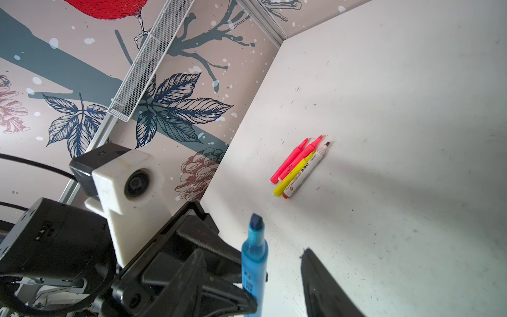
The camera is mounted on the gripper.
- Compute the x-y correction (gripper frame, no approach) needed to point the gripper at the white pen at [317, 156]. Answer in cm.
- Move the gripper 12.6 cm right and 6.5 cm down.
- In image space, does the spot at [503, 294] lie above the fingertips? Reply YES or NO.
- NO.
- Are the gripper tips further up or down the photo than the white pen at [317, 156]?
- In the photo, the gripper tips appear further down.
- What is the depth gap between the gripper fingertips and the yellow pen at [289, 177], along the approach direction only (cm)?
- 24.5 cm from the fingertips.
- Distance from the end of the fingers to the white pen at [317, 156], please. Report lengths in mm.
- Roughly 275 mm.
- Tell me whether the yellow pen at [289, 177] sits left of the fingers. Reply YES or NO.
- NO
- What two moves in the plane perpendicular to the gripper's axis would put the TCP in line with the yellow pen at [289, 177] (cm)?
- You'd move 7.9 cm right and 11.4 cm down.
